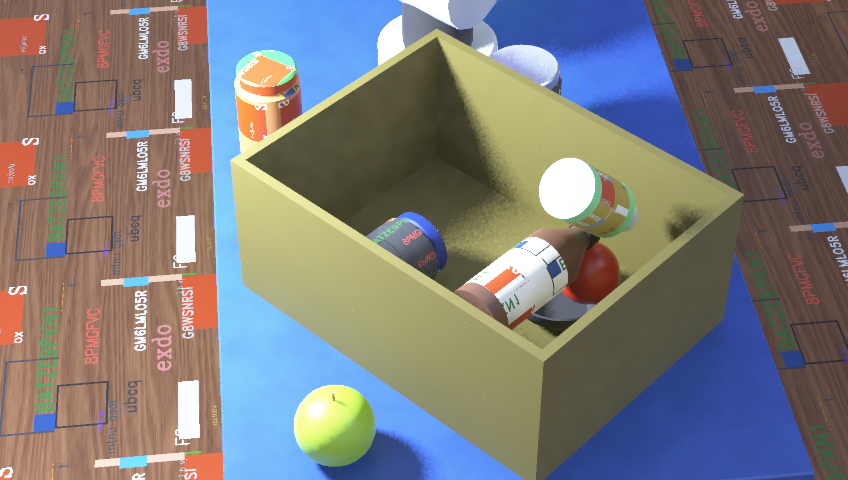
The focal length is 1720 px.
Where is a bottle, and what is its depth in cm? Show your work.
Position in the image: (587, 198)
Edge pixels: (576, 226), (603, 172)
Apparent span = √((603 − 576)² + (226 − 172)²) = 60 px
Physical span ≈ 5.6 cm
Distance = focal length × physical span ÷ apparent span = 1720 × 5.6 ÷ 60 = 160.5 cm
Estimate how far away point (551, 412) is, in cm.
154.8
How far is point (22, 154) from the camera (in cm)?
298.5
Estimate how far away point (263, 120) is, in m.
1.848
